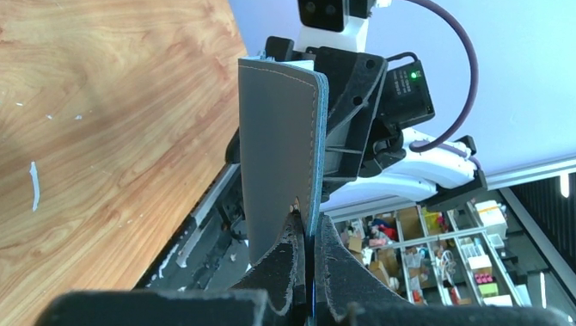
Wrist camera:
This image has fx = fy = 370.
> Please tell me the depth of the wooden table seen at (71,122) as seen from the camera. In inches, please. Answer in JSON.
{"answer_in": 11.8}
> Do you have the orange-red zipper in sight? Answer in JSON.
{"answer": false}
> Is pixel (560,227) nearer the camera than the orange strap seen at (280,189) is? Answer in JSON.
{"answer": null}
